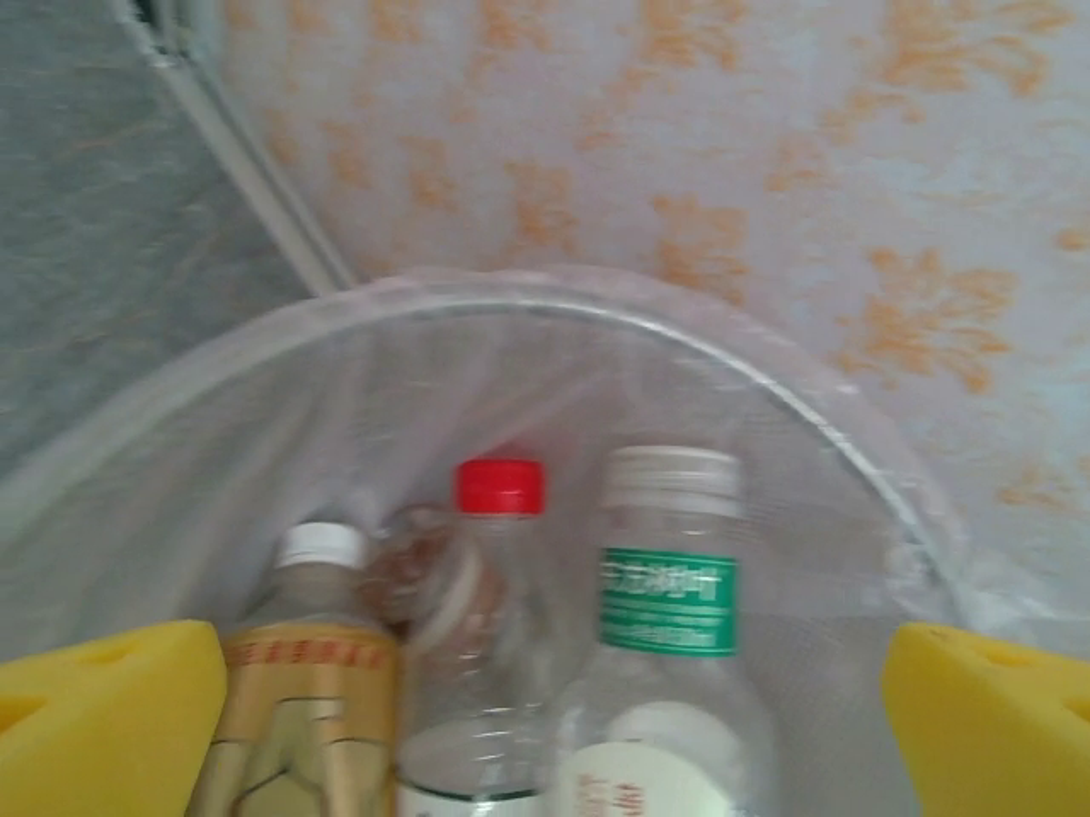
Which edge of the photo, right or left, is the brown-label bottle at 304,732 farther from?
right
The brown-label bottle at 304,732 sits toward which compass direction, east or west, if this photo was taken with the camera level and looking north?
west
